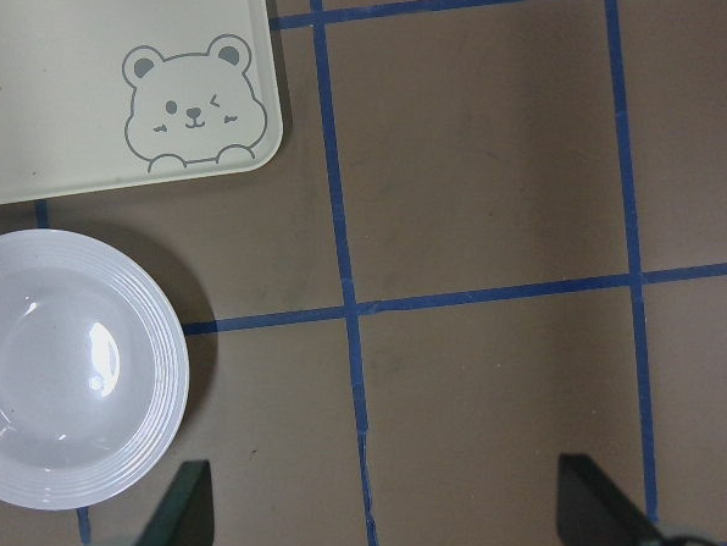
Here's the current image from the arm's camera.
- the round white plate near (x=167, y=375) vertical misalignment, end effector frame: down by 62 mm
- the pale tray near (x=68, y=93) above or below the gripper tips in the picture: above
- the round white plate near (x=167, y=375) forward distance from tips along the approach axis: 285 mm
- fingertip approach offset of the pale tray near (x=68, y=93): 319 mm
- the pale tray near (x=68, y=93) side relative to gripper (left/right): left
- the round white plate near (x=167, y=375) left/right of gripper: left
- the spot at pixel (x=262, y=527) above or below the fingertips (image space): below
